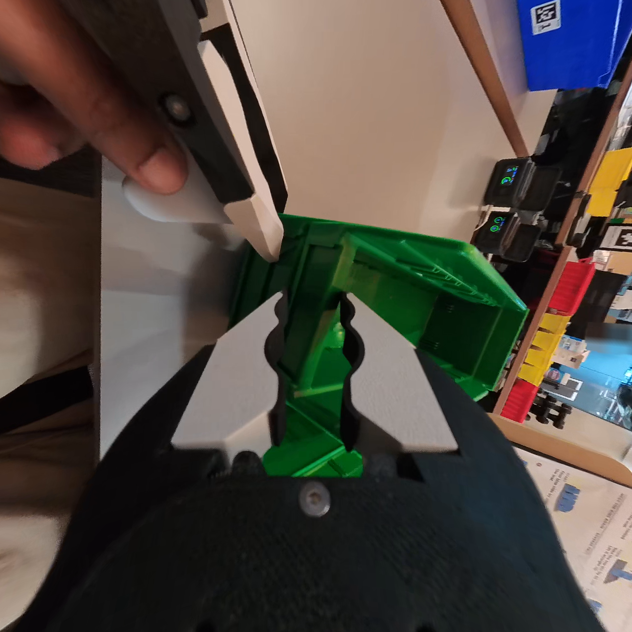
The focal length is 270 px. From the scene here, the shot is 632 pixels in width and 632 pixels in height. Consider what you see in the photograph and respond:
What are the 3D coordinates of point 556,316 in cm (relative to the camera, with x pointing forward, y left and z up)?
(141.3, -128.3, -0.1)

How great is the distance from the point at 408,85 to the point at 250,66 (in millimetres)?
236

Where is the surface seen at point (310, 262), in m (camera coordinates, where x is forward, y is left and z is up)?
(0.145, 0.003, 0.029)

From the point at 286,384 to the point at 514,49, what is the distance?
1.889ft

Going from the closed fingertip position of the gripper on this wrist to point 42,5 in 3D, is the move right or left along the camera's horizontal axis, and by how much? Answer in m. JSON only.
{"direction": "left", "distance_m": 0.061}

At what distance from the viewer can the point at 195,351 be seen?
8.52 inches

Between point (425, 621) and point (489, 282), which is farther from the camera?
point (489, 282)

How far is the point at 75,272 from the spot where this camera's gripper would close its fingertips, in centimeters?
24.6

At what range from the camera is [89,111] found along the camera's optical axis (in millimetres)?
74

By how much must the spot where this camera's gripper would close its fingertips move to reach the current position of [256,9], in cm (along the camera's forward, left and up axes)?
(1.5, 3.8, 17.9)

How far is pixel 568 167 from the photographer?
4.505 feet

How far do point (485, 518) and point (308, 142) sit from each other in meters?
0.255

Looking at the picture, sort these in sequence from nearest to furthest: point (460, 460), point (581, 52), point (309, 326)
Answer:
1. point (460, 460)
2. point (309, 326)
3. point (581, 52)

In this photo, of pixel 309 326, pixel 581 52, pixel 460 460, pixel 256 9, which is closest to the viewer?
pixel 460 460

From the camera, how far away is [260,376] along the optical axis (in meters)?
0.081

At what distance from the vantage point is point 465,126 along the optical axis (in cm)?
37.8

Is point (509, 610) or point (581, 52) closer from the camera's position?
point (509, 610)

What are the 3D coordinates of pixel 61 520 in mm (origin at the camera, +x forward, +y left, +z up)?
(287, 276, -222)

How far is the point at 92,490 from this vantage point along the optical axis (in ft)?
0.179

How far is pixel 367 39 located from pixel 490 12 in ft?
0.748

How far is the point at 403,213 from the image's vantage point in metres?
0.347

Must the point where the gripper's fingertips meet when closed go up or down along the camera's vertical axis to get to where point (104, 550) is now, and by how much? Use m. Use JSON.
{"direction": "down", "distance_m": 0.056}

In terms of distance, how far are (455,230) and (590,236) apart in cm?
248.5

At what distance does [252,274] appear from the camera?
184mm

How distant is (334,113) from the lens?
230 mm

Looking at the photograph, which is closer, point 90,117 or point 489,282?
point 90,117

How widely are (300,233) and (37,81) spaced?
0.104 metres
